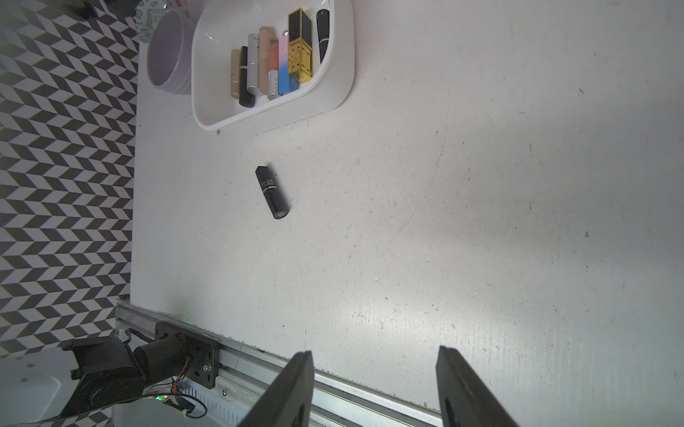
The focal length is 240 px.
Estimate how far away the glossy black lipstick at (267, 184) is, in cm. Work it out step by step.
Physical span ~ 7.4 cm
Endpoints: (260, 166), (282, 217)
Apparent span = sqrt((282 - 260)**2 + (217 - 166)**2) = 56 px
Depth = focal length * physical span / apparent span = 240 * 7.4 / 56 = 31.7 cm
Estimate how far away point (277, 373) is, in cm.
32.4
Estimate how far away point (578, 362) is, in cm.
18.9
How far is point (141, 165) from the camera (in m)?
0.53
